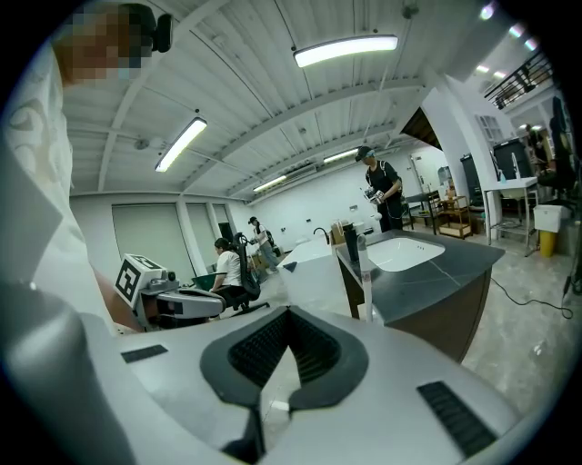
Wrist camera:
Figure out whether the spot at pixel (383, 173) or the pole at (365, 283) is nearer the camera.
the pole at (365, 283)

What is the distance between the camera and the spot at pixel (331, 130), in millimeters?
2625 mm

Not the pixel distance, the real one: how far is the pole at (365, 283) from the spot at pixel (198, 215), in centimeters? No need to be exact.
422 cm

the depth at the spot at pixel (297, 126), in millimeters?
2268 mm

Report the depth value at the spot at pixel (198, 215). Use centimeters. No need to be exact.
339 cm

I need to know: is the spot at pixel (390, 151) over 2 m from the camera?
yep

